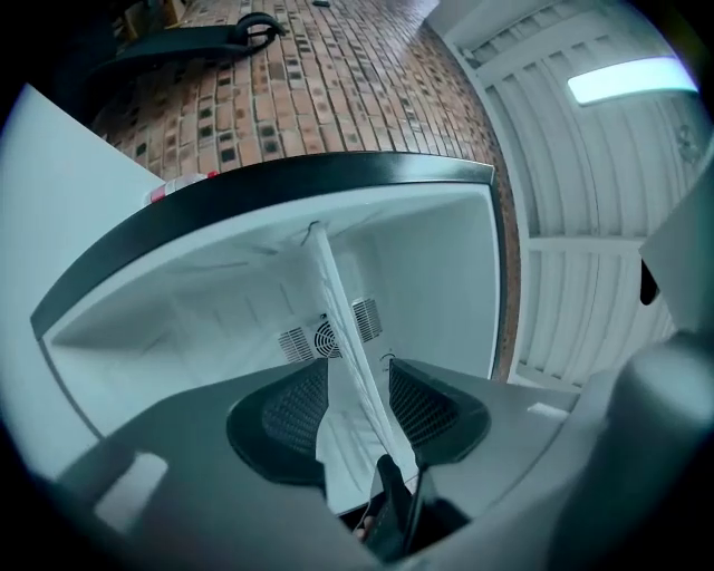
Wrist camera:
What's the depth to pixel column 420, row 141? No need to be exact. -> 51 centimeters.
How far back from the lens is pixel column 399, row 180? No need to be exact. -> 8 centimeters.
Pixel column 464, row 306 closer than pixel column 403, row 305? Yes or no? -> Yes.
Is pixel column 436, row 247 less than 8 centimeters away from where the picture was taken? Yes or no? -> No.
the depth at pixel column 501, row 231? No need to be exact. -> 13 centimeters.
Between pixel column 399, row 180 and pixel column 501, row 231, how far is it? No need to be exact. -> 13 centimeters.
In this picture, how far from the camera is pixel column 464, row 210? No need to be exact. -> 14 centimeters.
